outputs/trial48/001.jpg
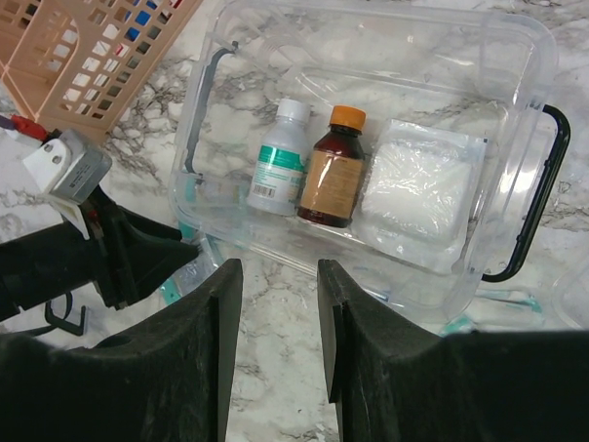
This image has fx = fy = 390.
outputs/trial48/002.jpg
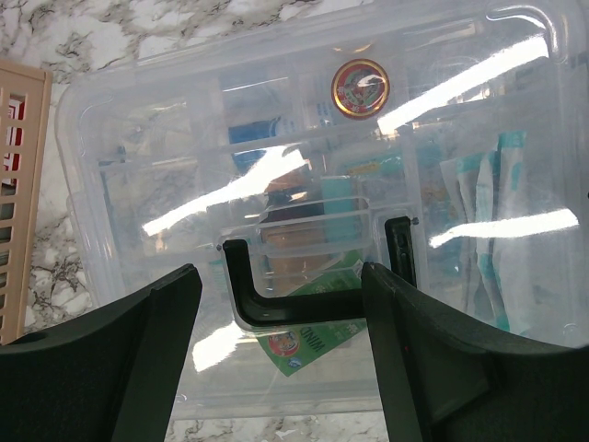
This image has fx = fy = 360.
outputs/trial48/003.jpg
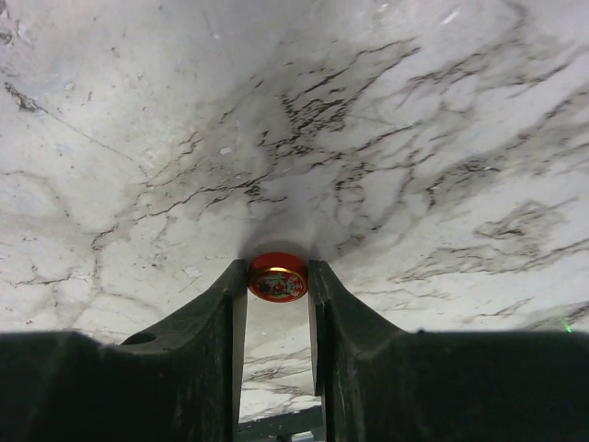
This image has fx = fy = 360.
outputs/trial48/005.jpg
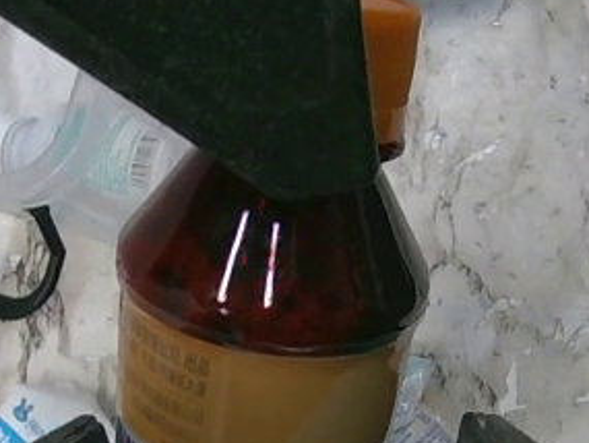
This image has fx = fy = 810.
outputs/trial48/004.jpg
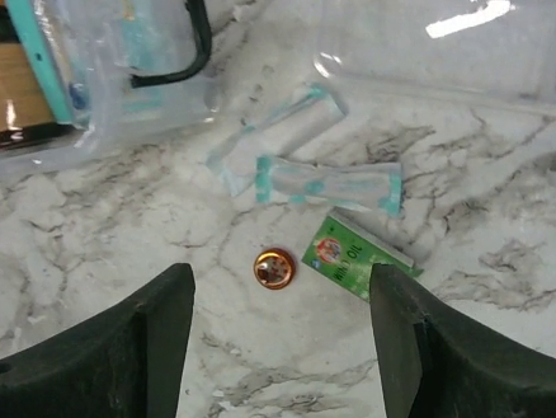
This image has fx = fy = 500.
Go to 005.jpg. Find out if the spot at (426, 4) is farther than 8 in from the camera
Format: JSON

{"answer": true}

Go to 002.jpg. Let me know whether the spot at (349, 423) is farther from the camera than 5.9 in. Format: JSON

{"answer": true}

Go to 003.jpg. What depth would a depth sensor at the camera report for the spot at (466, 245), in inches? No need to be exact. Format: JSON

{"answer_in": 6}

